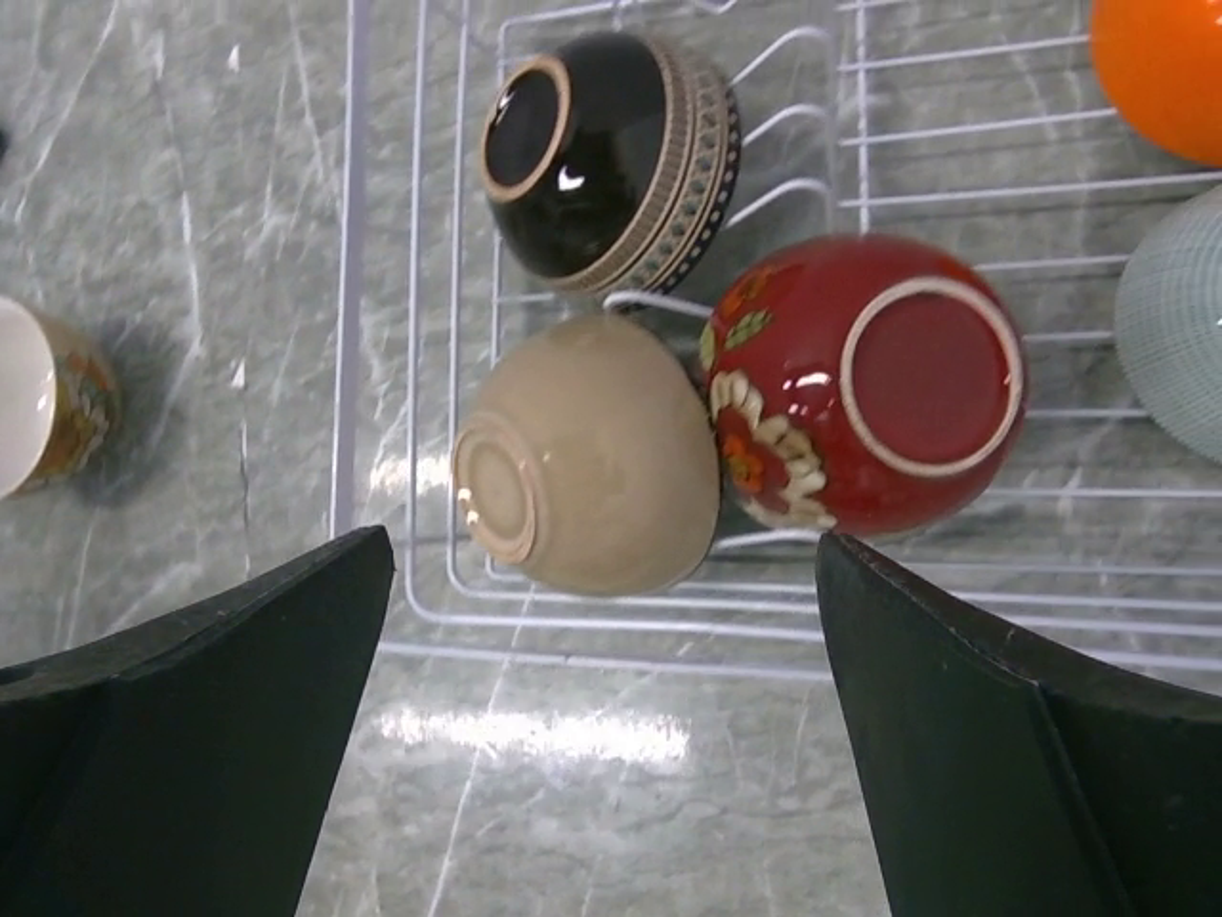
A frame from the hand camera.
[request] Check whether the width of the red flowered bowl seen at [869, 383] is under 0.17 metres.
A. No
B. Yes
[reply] B
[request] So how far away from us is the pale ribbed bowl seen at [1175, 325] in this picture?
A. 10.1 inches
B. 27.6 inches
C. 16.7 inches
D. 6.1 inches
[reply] A
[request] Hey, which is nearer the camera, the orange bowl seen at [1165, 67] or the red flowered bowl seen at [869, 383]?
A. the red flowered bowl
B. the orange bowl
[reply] A
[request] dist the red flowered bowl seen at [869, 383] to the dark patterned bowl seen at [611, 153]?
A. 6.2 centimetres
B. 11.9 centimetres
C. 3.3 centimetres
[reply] B
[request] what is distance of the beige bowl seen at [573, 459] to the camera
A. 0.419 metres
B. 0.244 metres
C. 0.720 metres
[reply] B
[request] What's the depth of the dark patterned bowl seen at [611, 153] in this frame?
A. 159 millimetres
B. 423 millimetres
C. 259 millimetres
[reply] C
